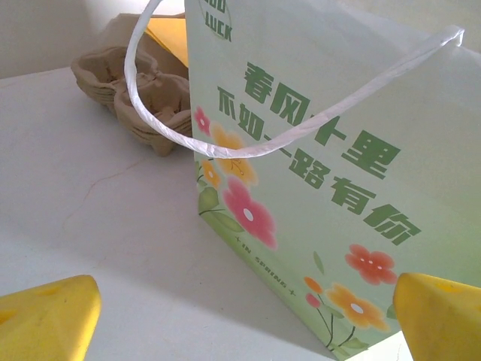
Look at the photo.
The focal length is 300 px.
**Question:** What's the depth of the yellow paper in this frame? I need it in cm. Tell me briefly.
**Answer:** About 51.3 cm.

